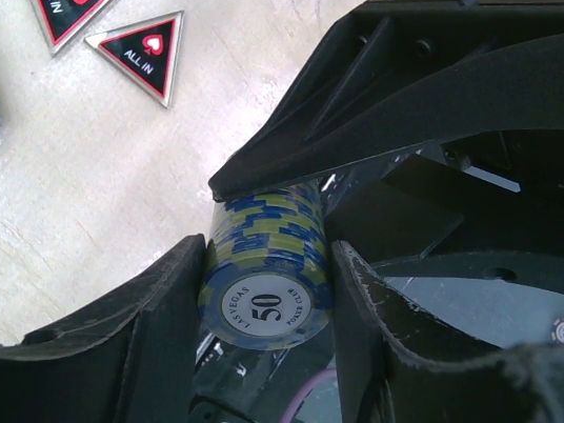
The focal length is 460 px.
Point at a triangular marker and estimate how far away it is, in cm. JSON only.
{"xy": [139, 46], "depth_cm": 31.3}
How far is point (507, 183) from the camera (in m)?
0.16
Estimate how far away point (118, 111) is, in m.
0.32
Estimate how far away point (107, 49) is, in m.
0.30
